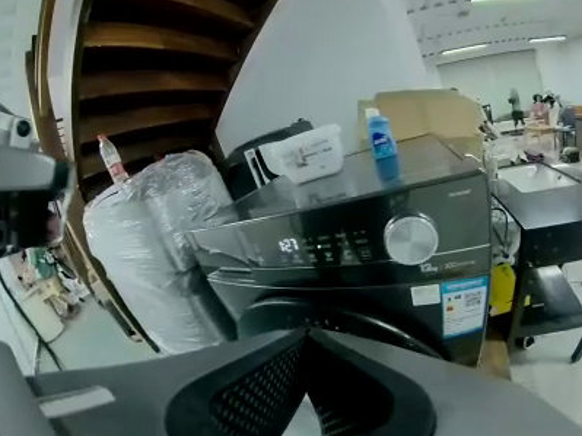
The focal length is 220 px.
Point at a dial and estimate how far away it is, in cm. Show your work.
Pixel: (409, 235)
Endpoints: (384, 239), (438, 239)
Size in pixels = 438 − 384 = 54 px
Actual size ≈ 6.4 cm
Depth = focal length × actual size / size in pixels = 220 × 6.4 / 54 = 26.1 cm
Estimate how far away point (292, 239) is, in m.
0.331
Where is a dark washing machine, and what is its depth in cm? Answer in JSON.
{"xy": [384, 258], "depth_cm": 28.4}
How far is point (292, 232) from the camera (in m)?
0.326
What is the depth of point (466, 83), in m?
4.149
